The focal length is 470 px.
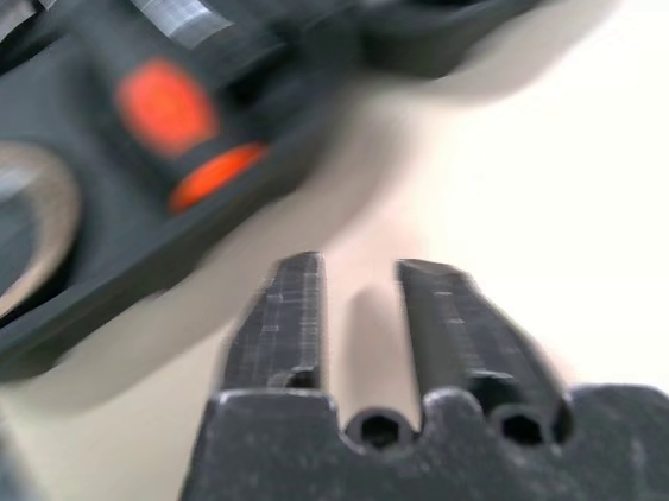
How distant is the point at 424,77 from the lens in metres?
0.149

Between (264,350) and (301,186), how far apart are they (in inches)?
3.11

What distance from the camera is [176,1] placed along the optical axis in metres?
0.145

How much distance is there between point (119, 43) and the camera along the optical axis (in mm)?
136

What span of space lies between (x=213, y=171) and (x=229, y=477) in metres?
0.085

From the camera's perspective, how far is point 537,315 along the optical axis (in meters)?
0.115

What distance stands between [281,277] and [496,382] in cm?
4.5

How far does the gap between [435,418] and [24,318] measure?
0.096 metres

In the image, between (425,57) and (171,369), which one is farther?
(425,57)

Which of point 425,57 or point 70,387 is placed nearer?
point 70,387

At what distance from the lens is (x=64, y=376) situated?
0.400 feet

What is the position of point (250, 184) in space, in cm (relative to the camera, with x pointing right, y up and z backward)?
(-2.1, 1.6, -11.7)

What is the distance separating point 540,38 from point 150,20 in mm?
120

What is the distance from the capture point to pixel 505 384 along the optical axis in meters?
0.065

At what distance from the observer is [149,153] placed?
12.3 centimetres

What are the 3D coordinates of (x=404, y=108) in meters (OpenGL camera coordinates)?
(0.021, 0.044, -0.145)

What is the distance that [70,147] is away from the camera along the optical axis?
0.126m

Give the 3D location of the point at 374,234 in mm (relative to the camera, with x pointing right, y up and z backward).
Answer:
(11, 4, -129)

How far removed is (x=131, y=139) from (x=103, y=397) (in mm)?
68

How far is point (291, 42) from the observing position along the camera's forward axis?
13.4 centimetres
